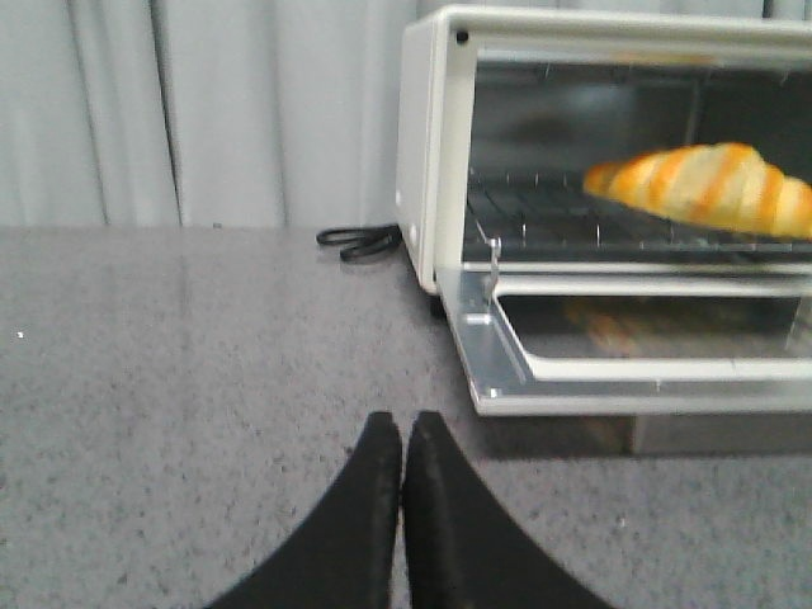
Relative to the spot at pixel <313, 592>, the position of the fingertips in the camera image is higher.
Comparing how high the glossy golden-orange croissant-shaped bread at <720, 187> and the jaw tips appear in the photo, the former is higher.
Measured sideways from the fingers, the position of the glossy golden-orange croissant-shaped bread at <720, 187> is 19.9 cm right.
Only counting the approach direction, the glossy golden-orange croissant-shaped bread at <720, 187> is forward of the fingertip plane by 28.7 cm.
